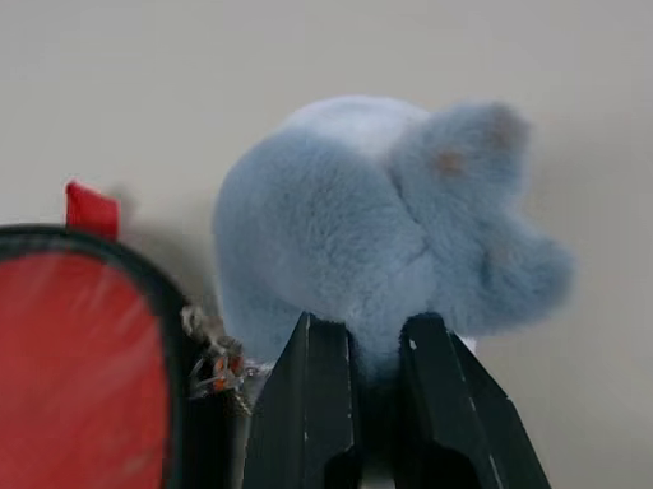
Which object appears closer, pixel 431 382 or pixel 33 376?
pixel 431 382

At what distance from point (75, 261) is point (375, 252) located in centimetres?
13.0

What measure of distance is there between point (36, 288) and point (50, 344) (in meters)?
0.022

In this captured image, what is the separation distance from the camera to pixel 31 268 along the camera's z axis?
170mm

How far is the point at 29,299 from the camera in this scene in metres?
0.167

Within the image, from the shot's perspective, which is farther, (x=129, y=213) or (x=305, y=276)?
(x=129, y=213)

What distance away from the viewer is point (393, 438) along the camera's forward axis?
78 millimetres

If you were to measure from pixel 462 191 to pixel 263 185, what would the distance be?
0.033m

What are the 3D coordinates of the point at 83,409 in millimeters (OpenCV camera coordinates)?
(-75, 51, 149)

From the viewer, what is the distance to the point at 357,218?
0.258ft

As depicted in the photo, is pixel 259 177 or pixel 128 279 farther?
pixel 128 279

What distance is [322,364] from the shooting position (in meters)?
0.069

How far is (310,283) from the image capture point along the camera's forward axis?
8.1 cm

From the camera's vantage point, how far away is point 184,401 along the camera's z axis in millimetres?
143

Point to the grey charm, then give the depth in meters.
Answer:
[381, 222], 0.078 meters

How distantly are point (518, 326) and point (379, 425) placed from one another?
1.08 inches

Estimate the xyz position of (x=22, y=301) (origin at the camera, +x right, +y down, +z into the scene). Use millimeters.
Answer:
(-105, 20, 167)

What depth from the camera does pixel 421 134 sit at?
3.26 inches
